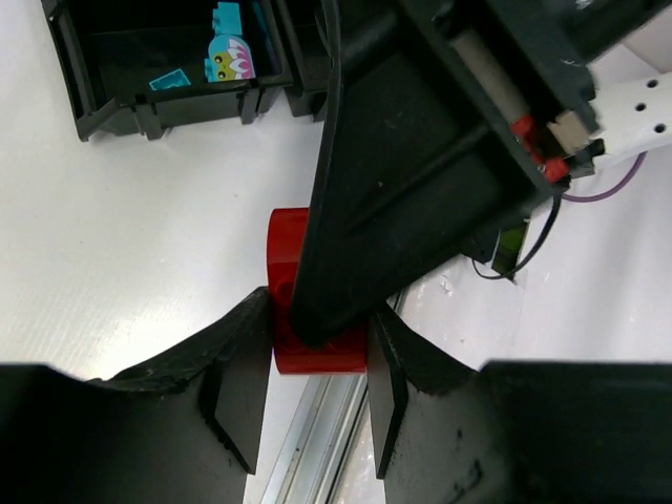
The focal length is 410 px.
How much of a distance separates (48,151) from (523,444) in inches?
16.99

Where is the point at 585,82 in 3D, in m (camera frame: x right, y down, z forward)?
(0.062, -0.043, 0.101)

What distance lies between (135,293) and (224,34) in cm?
25.2

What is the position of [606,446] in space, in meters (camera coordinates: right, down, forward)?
(0.020, 0.014, 0.030)

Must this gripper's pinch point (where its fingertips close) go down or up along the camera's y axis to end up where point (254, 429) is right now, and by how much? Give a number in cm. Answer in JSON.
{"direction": "down", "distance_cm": 3.3}

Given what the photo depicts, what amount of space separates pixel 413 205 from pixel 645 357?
595mm

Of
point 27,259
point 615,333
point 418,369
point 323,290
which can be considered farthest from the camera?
point 615,333

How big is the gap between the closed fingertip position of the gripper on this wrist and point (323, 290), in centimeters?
2.5

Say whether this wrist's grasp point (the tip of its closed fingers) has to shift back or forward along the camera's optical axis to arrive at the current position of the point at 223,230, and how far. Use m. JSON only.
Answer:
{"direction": "forward", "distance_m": 0.244}

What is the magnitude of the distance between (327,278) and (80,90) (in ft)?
1.088

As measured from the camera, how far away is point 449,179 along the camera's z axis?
0.116 m

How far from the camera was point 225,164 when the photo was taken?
402 millimetres

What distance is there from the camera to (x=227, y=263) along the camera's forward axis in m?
0.392

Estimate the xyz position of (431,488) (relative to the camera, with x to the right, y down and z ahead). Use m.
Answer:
(0.014, 0.035, 0.061)

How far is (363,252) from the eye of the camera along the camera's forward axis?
12.2 cm

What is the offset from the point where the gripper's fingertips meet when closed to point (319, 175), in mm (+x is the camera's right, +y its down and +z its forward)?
(1, -40, -29)

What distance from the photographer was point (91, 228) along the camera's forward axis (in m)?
0.359

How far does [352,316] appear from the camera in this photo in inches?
4.93

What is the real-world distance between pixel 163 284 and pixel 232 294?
0.062 meters

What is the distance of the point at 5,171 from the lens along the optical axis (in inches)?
13.56

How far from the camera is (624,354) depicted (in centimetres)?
53.2

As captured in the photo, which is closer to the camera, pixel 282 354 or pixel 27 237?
pixel 282 354

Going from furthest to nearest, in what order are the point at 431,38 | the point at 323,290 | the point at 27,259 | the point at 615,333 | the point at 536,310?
1. the point at 615,333
2. the point at 536,310
3. the point at 27,259
4. the point at 323,290
5. the point at 431,38

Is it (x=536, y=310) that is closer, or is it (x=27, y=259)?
(x=27, y=259)

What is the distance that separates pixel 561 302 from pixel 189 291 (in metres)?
0.437

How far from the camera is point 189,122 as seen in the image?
0.388 meters

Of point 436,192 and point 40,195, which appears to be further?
point 40,195
